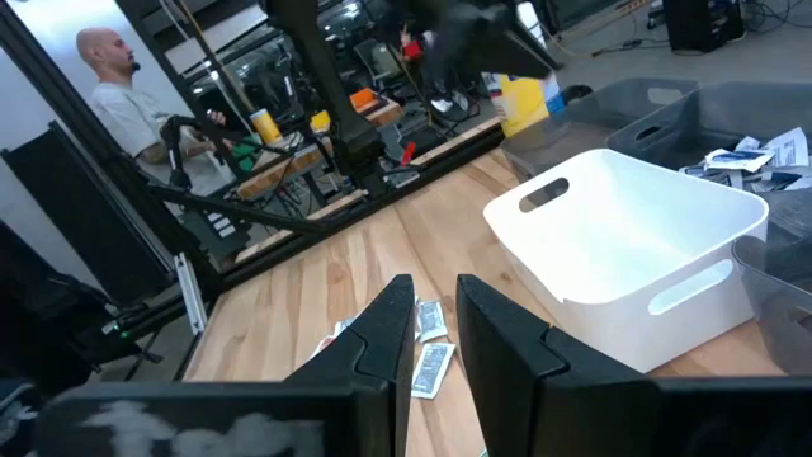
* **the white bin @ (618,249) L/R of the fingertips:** right
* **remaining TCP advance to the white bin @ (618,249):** 265 mm
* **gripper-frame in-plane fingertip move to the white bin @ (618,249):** 192 mm right, 101 mm down
